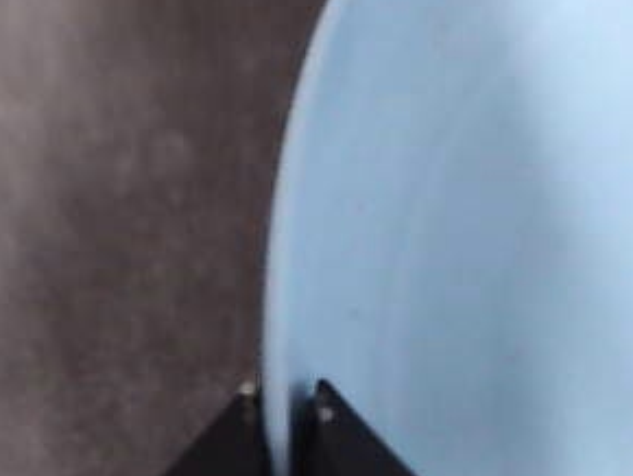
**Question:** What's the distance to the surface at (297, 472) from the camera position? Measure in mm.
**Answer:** 121 millimetres

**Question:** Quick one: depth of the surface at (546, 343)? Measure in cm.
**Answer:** 16.4 centimetres

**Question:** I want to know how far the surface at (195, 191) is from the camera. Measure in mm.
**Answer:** 171 millimetres

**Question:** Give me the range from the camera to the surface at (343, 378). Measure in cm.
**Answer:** 14.9 centimetres

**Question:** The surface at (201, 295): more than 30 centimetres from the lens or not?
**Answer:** no

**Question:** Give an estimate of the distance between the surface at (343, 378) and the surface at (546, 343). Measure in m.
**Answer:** 0.037 metres

